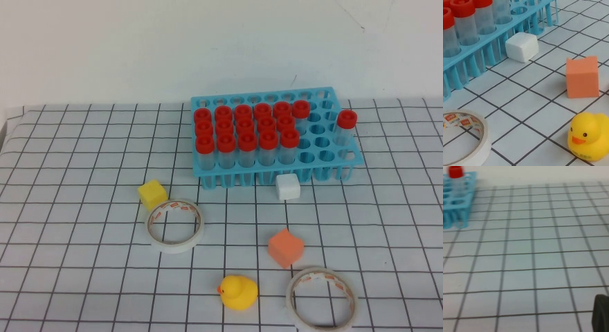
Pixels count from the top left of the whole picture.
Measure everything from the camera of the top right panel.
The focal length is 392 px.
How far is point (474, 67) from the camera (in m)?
0.537
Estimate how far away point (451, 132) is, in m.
0.455
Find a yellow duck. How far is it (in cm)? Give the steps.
Location: (591, 136)
Endpoints: (592, 113), (592, 161)
Size in pixels = 161 − 113 = 48 px
True size ≈ 4.7 cm
Depth = focal length × true size ÷ size in pixels = 392 × 4.7 ÷ 48 = 38.4 cm
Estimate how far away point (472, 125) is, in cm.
45.0
